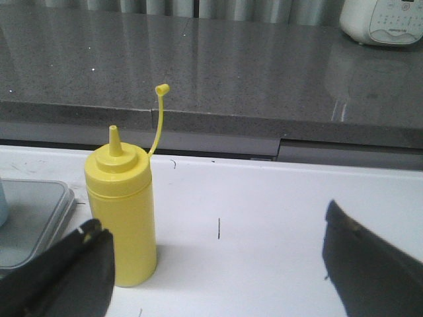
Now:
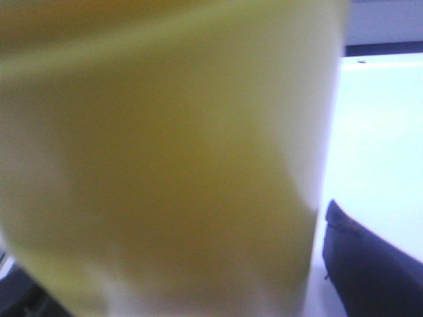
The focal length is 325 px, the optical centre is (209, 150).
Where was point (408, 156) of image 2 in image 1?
[216, 208]
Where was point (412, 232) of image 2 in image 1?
[205, 236]
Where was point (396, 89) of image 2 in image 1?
[224, 176]
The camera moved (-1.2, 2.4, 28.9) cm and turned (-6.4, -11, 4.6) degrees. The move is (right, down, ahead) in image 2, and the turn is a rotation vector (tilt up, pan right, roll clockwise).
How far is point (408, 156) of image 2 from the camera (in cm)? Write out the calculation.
Match in image 1: (216, 208)
Lens distortion: small
Without the rotation = (216, 208) rotated by (6.4, 11, -4.6) degrees = (282, 169)
Parallax in x = 282 - 408 = -126 px
Pixels from centre = 282 - 209 = 73 px
Depth = (focal length * move right - pixels from centre * move ahead) / parallax = (325 * (-1.2) - 73 * 28.9) / (-126) = (-390 - 2109.7) / (-126) = -2499.7 / (-126) = 19.8 cm
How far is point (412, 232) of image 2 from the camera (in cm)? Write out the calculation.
Match in image 1: (205, 236)
Lens distortion: small
Without the rotation = (205, 236) rotated by (6.4, 11, -4.6) degrees = (273, 197)
Parallax in x = 273 - 412 = -139 px
Pixels from centre = 273 - 209 = 64 px
Depth = (focal length * move right - pixels from centre * move ahead) / parallax = (325 * (-1.2) - 64 * 28.9) / (-139) = (-390 - 1849.6) / (-139) = -2239.6 / (-139) = 16.1 cm
